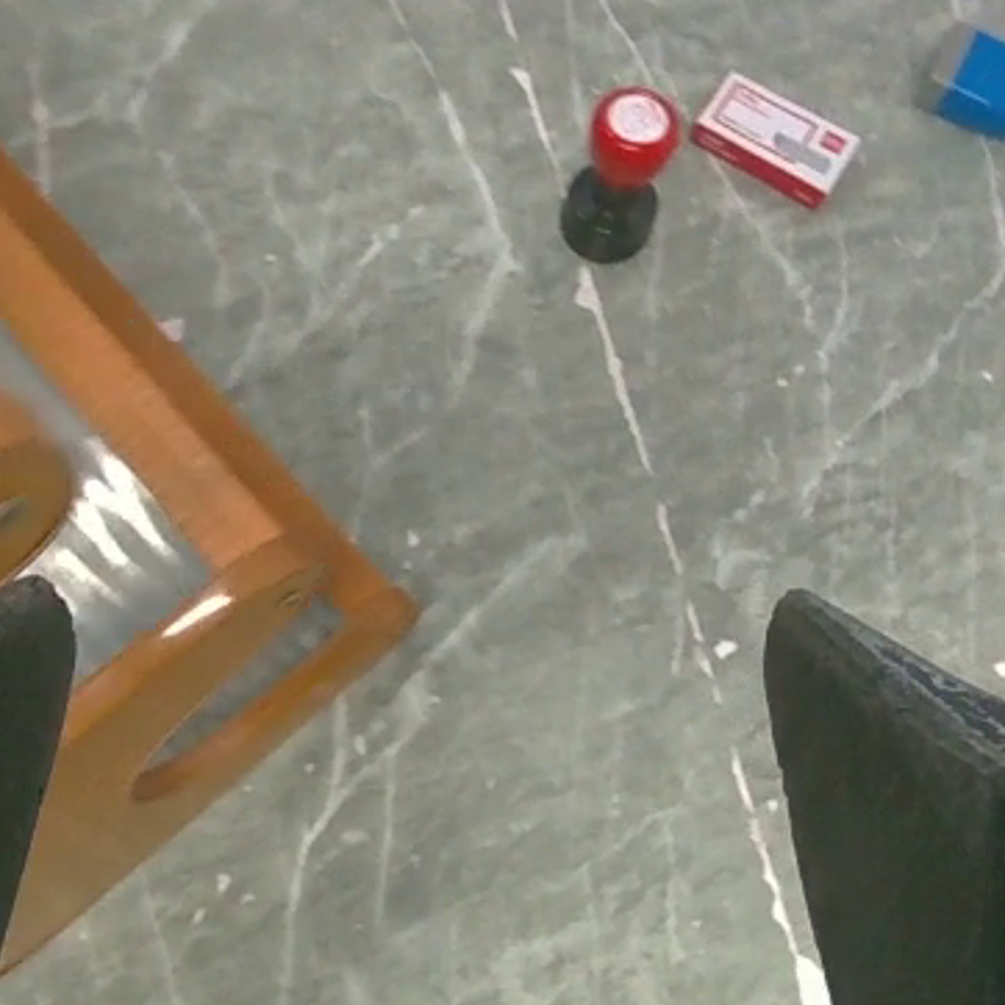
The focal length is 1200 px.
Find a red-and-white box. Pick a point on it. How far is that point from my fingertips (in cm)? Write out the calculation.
Where the fingertips would meet: at (414, 601), depth ≈ 14.9 cm
Red-and-white box: at (764, 134), depth ≈ 54.5 cm
Forward = object depth − fingertip depth = 54.5 − 14.9 = 39.6 cm
Right of the fingertips ≈ 14.3 cm
Down from the fingertips ≈ -16.6 cm
Straight-line distance = √(forward² + right² + down²) = √(39.6² + 14.3² + (-16.6)²) = 45.3 cm
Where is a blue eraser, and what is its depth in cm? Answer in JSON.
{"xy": [984, 79], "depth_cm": 56.1}
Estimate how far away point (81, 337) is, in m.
0.32
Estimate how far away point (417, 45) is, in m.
0.57
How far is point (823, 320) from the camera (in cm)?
52.6
